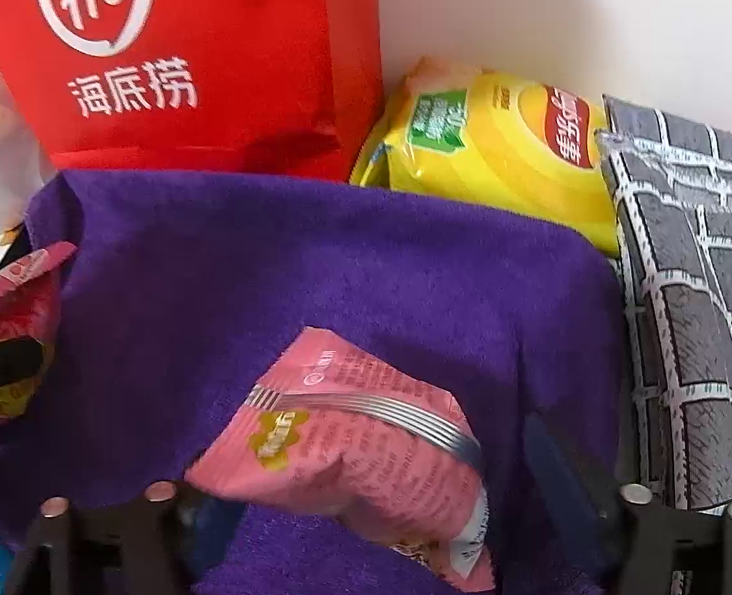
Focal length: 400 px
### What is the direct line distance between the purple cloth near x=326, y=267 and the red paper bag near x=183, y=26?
I get 128 millimetres.

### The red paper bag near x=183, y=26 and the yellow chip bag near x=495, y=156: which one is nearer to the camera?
The red paper bag.

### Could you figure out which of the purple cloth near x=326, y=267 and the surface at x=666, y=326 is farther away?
The purple cloth near x=326, y=267 is the farther one.

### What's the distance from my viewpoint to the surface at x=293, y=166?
I'd estimate 185 millimetres.

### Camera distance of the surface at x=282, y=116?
Estimated at 159 millimetres.

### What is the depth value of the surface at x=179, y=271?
196 millimetres, roughly.

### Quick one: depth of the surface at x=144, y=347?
About 175 millimetres.

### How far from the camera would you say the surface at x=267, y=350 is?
The depth is 171 millimetres.

